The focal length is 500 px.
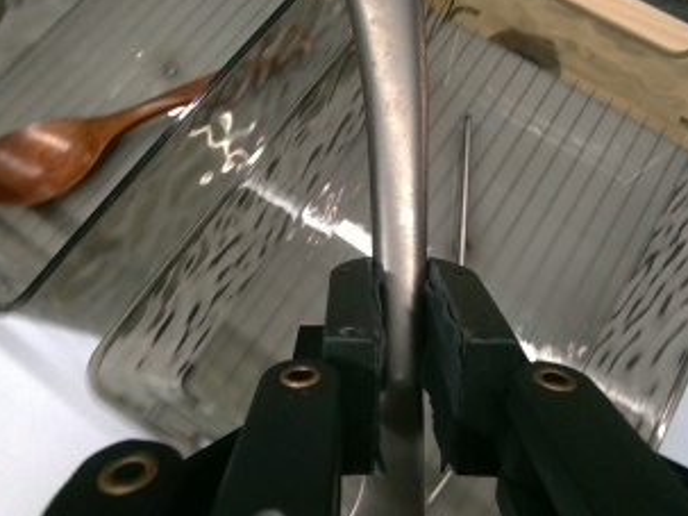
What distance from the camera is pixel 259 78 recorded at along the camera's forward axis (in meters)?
0.20

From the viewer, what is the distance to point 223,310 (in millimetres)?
221

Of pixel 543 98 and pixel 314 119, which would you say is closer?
pixel 314 119

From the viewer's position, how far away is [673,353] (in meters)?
0.16

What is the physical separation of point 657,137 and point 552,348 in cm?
12.7

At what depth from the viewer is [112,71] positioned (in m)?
0.27

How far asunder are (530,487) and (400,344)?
0.03 meters

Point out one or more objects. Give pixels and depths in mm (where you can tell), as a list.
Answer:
- metal utensil (391, 160): 88 mm
- clear bin (598, 217)

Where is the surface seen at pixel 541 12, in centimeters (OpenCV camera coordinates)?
(10.1, -12.6, 25.1)

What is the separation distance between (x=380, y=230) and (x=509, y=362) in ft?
0.11

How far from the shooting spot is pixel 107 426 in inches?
8.45

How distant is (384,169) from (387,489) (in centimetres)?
5.8

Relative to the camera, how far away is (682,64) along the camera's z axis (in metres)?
0.23

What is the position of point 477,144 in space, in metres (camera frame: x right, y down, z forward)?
(0.068, -0.058, 0.251)

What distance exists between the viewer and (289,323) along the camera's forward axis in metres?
0.23

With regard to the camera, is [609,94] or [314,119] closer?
[314,119]

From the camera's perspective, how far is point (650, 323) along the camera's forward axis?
0.19 metres

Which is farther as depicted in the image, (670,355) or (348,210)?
(348,210)
